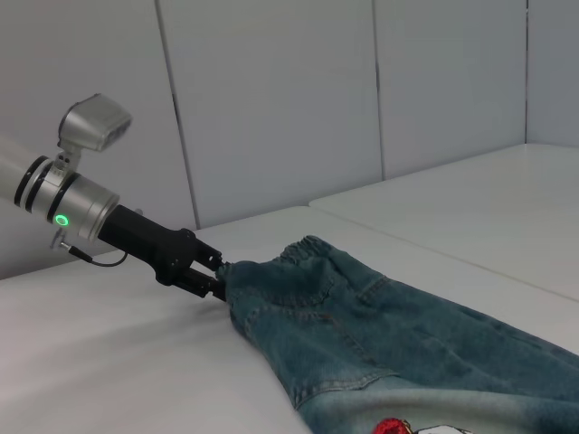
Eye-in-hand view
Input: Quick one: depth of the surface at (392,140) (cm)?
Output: I'd say 101.0 cm.
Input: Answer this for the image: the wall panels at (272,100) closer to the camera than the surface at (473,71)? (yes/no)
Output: Yes
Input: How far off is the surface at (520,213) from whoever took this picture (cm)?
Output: 77.5 cm.
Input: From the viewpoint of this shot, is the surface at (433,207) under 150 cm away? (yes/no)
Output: Yes
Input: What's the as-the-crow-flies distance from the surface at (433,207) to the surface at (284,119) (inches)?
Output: It's about 11.0 in.
